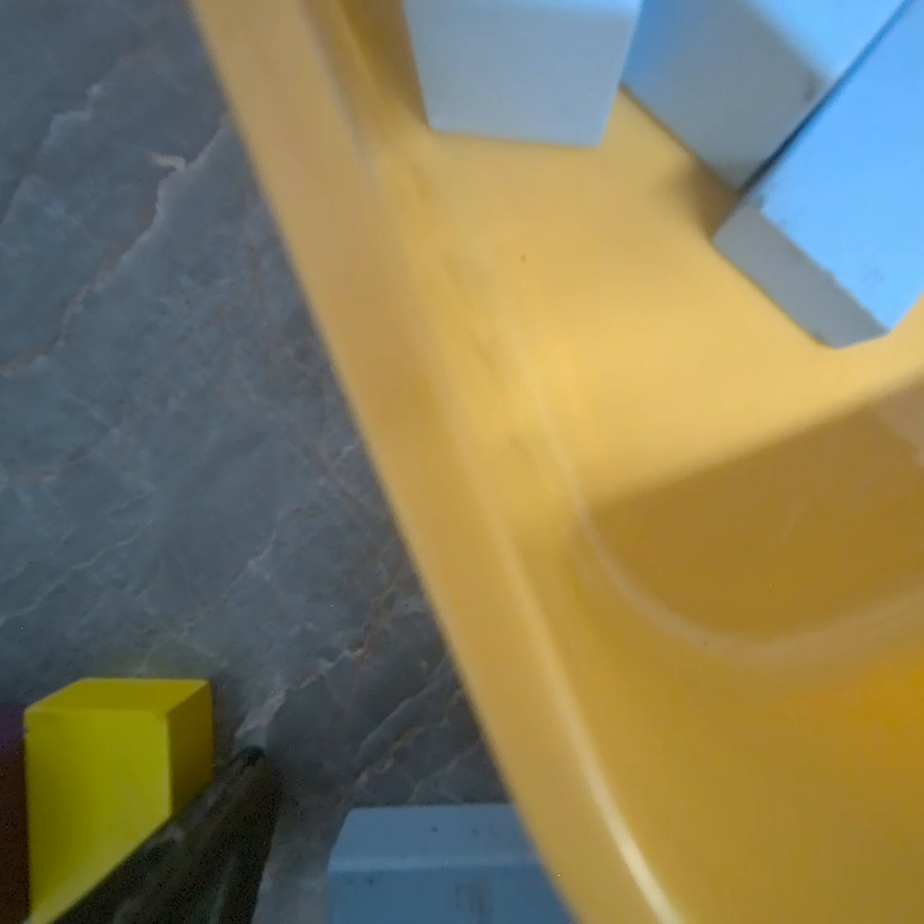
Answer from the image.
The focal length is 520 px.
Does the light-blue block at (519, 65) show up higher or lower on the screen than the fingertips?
Higher.
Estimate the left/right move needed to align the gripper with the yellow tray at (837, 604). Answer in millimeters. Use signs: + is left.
-62
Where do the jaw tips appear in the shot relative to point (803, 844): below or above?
Above.
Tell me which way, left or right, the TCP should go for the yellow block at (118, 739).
left
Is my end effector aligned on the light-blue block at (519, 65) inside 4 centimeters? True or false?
False.
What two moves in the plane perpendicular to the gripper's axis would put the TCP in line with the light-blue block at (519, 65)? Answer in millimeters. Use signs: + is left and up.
(-3, 102)
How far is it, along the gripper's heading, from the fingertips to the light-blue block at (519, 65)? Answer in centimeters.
2.8
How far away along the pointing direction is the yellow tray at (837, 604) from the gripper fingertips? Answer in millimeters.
11
